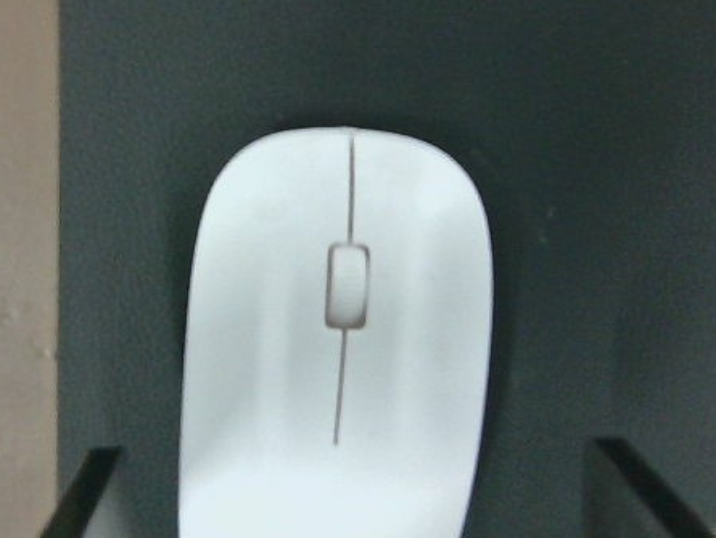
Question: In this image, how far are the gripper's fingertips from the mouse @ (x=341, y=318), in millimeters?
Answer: Close to 39 millimeters.

